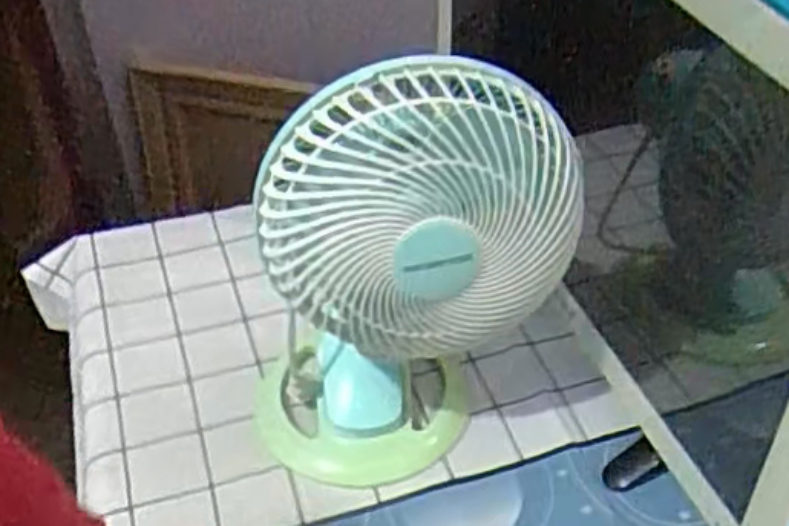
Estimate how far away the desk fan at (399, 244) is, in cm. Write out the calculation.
Opposite edges: (413, 54), (413, 476)
Physical size ≈ 30.4 cm
Size in the image = 476 - 54 = 422 px
Focal length ≈ 930 px
Distance from the camera = focal length × physical size / size in the image = 930 × 30.4 / 422 = 67.0 cm
